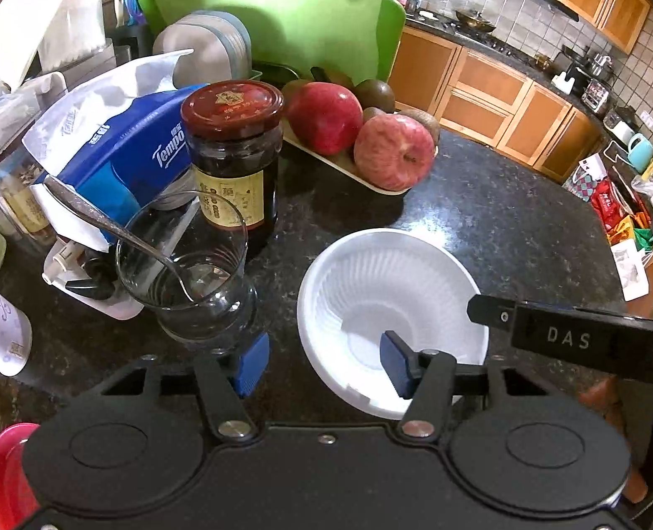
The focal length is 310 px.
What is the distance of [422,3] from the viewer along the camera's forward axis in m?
1.82

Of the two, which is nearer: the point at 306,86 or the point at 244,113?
the point at 244,113

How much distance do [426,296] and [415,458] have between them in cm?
18.9

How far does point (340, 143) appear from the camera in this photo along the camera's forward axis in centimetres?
30.6

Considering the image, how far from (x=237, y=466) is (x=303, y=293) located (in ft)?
0.47

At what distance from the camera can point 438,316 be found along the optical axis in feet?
0.73

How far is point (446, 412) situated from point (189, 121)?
190mm

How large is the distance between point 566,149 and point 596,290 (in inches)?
100.87

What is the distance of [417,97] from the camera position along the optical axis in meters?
2.13

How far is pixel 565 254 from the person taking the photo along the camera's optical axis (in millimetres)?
337

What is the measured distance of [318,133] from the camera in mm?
299

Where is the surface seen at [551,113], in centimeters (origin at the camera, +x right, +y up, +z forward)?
(178.2, 120.2, 177.6)

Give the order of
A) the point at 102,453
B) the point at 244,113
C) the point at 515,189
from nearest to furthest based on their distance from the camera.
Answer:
the point at 102,453 < the point at 244,113 < the point at 515,189

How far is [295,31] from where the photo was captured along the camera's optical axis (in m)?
0.35

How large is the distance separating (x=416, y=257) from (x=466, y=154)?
0.28 m

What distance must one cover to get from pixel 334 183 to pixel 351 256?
0.13 m

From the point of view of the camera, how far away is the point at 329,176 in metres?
0.33

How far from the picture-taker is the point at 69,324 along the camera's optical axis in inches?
7.88

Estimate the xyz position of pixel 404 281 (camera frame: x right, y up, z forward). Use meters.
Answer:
(0.060, -0.013, 0.236)

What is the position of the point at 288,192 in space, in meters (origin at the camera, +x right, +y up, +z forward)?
(-0.038, 0.073, 0.310)

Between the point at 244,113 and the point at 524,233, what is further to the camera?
the point at 524,233

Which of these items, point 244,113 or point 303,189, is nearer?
point 244,113

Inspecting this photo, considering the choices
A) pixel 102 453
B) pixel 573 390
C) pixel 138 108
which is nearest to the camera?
pixel 102 453
